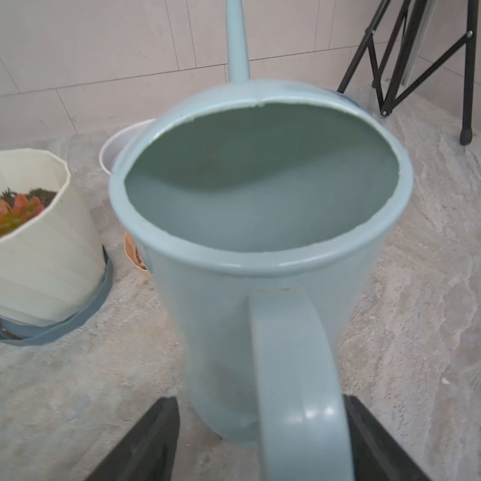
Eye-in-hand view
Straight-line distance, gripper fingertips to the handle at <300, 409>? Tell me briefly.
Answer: The handle at <300, 409> lies roughly 5 centimetres from the fingertips.
